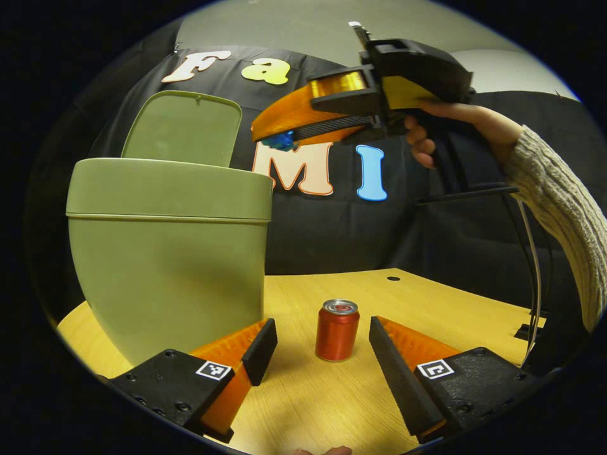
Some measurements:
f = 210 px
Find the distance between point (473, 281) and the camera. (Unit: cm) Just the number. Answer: 64.0
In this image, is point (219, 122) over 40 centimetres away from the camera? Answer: No.
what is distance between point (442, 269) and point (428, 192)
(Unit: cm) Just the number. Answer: 46.7
